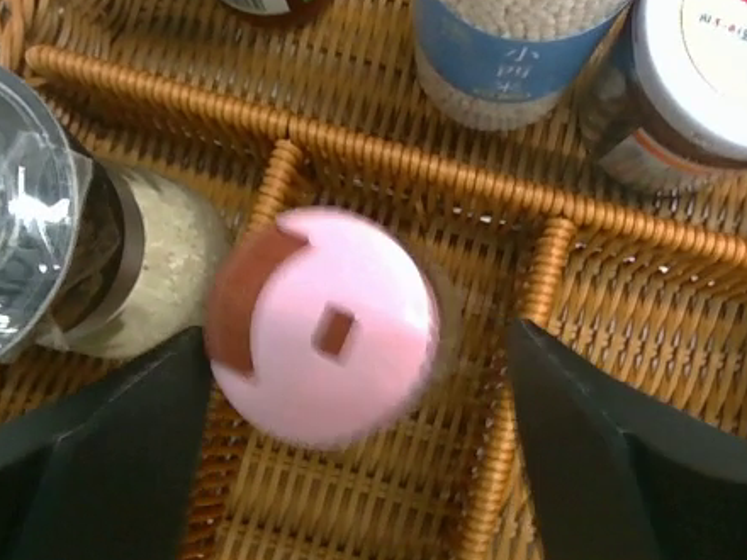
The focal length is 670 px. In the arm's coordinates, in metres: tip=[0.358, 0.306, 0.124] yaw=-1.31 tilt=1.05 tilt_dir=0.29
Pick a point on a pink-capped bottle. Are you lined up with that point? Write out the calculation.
Pink-capped bottle: pixel (326, 330)
Where the gripper would land if lowered straight down: (359, 338)
Error right in the picture ≈ -0.005 m
Error up in the picture ≈ 0.000 m
Picture right, in the arm's axes = (cos(yaw), sin(yaw)) = (cos(-1.31), sin(-1.31)) = (0.258, -0.966)
Picture up, in the arm's axes = (-sin(yaw), cos(yaw)) = (0.966, 0.258)
Move = error right × picture right + error up × picture up = -0.005 × (0.258, -0.966) + 0.000 × (0.966, 0.258) = (-0.001, 0.005) m
New position = tip + move = (0.358, 0.306) + (-0.001, 0.005) = (0.357, 0.311) m
Distance to move = √((-0.001)² + 0.005²) = 0.005 m
Lined up (within 0.02 m)? 0.005 < 0.02, so yes
